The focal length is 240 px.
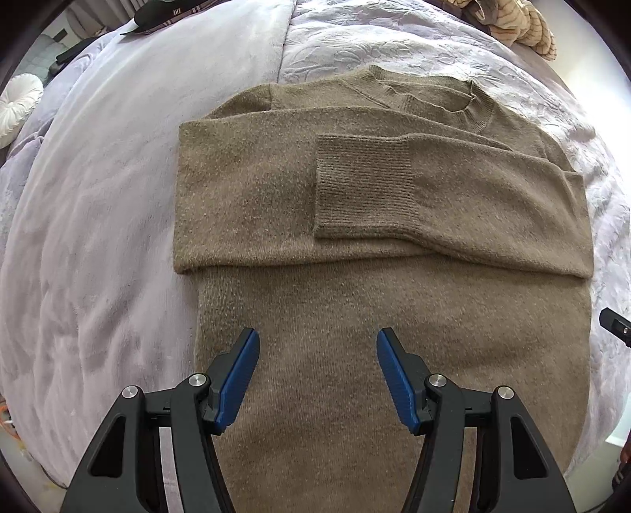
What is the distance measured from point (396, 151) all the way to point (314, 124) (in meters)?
0.081

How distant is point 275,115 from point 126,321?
0.803 ft

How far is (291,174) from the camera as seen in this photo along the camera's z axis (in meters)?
0.193

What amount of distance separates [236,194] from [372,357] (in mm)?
168

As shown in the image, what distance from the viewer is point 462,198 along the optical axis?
0.189 meters

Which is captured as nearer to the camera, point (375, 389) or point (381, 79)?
point (375, 389)

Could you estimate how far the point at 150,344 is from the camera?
0.559 ft

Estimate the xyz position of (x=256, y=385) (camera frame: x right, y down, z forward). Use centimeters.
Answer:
(-4.3, 8.8, 16.5)

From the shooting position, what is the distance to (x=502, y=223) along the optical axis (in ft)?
0.597

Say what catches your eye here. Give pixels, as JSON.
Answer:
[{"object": "bed", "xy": [99, 237]}]

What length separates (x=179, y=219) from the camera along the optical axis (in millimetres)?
189

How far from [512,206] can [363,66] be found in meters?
0.240

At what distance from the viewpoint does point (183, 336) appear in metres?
0.172

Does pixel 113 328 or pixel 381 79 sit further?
pixel 381 79

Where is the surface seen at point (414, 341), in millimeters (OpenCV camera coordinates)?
(75, 55, 167)

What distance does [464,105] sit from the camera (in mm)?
209

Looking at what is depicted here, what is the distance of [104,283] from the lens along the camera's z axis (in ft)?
0.591
